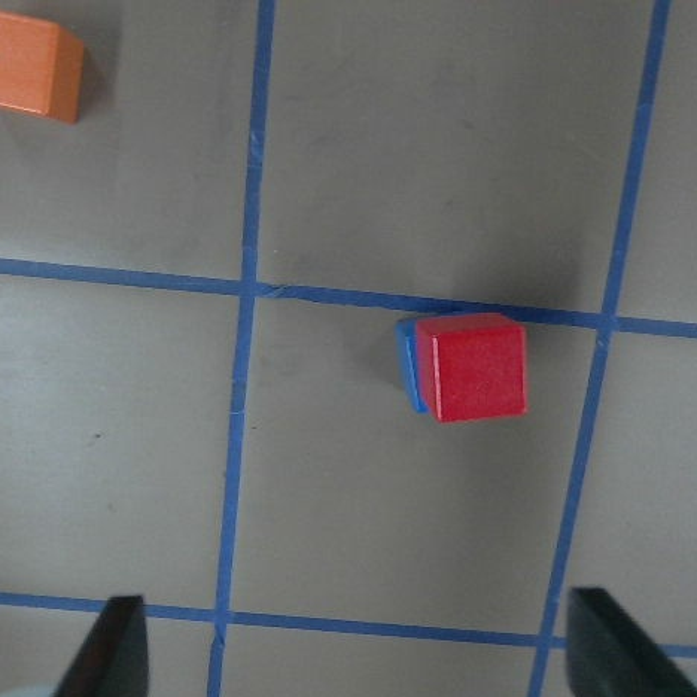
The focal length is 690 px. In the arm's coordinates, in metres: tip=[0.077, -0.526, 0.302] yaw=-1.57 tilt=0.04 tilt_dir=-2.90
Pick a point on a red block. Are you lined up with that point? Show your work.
Red block: pixel (471, 356)
Going straight down, the gripper lands at: (315, 374)
Gap right in the picture ≈ 0.079 m
Gap up in the picture ≈ 0.025 m
Picture right, in the arm's axes = (cos(yaw), sin(yaw)) = (cos(-1.57), sin(-1.57)) = (0.001, -1.000)
Picture up, in the arm's axes = (-sin(yaw), cos(yaw)) = (1.000, 0.001)
Move = gap right × picture right + gap up × picture up = 0.079 × (0.001, -1.000) + 0.025 × (1.000, 0.001) = (0.025, -0.079) m
New position = tip + move = (0.077, -0.526) + (0.025, -0.079) = (0.102, -0.605) m
Distance to move = √(0.025² + (-0.079)²) = 0.083 m
Lined up (within 0.02 m)? 0.083 ≥ 0.02, so no
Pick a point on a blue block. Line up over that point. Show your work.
Blue block: pixel (405, 328)
Going straight down, the gripper lands at: (315, 374)
Gap right in the picture ≈ 0.056 m
Gap up in the picture ≈ 0.033 m
Picture right, in the arm's axes = (cos(yaw), sin(yaw)) = (cos(-1.57), sin(-1.57)) = (0.001, -1.000)
Picture up, in the arm's axes = (-sin(yaw), cos(yaw)) = (1.000, 0.001)
Move = gap right × picture right + gap up × picture up = 0.056 × (0.001, -1.000) + 0.033 × (1.000, 0.001) = (0.033, -0.056) m
New position = tip + move = (0.077, -0.526) + (0.033, -0.056) = (0.110, -0.582) m
Distance to move = √(0.033² + (-0.056)²) = 0.065 m
Lined up already (within 0.02 m)? 0.065 ≥ 0.02, so no
